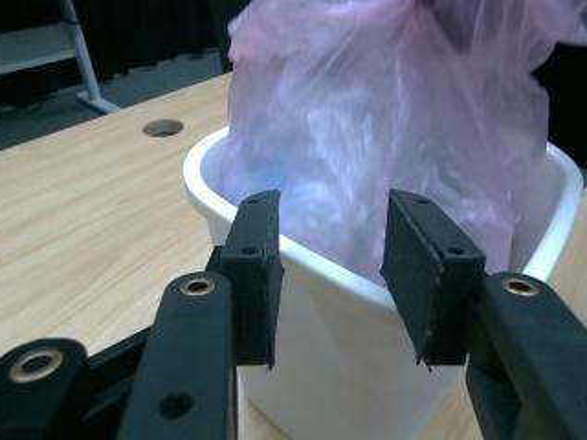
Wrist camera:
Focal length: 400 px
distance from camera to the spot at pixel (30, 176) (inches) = 16.1
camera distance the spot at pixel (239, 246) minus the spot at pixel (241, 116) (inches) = -2.9
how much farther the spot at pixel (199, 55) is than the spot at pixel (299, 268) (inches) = 102.3
